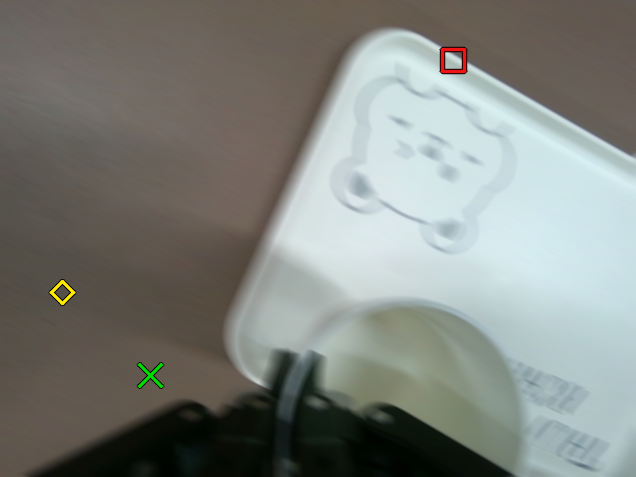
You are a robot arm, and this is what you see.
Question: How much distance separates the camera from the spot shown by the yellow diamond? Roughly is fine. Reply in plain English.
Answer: Along the camera's viewing axis, the spot shown by the yellow diamond is 22 centimetres out.

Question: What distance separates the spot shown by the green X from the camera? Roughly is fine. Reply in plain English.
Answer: The spot shown by the green X has a depth from the camera of 23 centimetres.

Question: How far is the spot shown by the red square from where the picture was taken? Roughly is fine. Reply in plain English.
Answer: The spot shown by the red square has a depth from the camera of 22 centimetres.

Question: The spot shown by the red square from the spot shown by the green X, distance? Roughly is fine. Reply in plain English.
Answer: The straight-line distance between the spot shown by the red square and the spot shown by the green X is 26 centimetres.

